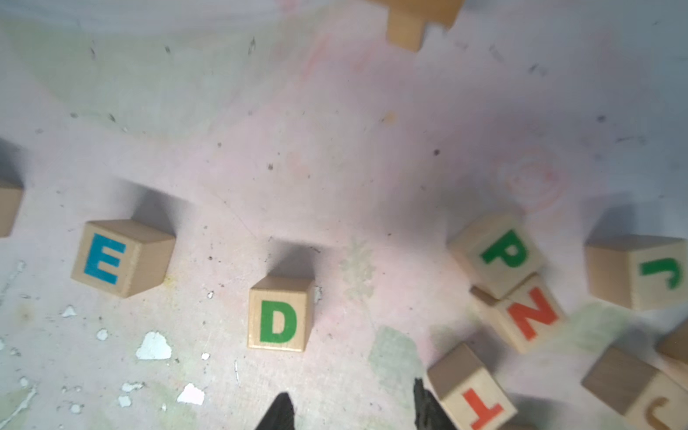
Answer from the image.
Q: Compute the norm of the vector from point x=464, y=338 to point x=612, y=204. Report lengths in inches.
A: 4.4 inches
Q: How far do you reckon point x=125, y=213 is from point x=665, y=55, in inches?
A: 12.6 inches
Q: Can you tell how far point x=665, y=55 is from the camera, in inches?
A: 6.7 inches
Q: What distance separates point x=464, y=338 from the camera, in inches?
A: 6.9 inches
